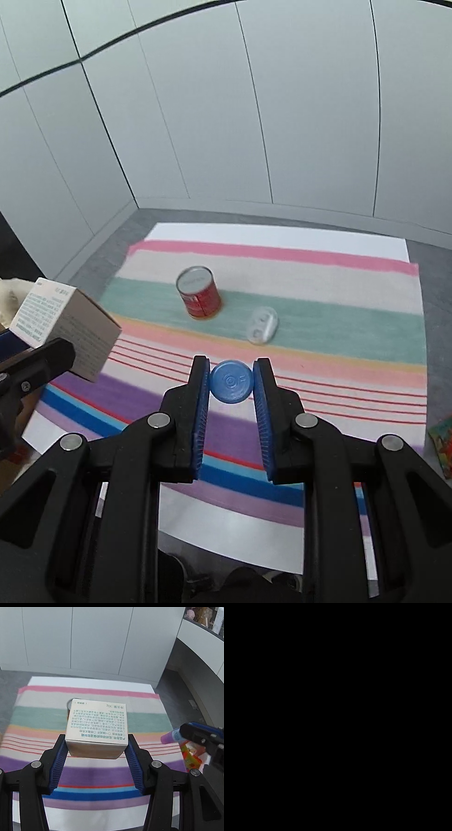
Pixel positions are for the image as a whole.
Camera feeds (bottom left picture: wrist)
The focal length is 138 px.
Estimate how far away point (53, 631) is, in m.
1.046
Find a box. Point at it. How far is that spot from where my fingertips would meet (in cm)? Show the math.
Where the fingertips would meet: at (94, 738), depth ≈ 13.1 cm
Box: at (98, 726), depth ≈ 11.3 cm
Ahead = object depth − fingertip depth = 11.3 − 13.1 = -1.8 cm
Right of the fingertips ≈ 0.3 cm
Down from the fingertips ≈ -1.5 cm
Distance = √(ahead² + right² + down²) = √((-1.8)² + 0.3² + (-1.5)²) = 2.4 cm
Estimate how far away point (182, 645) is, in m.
1.484
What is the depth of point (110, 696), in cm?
51.9
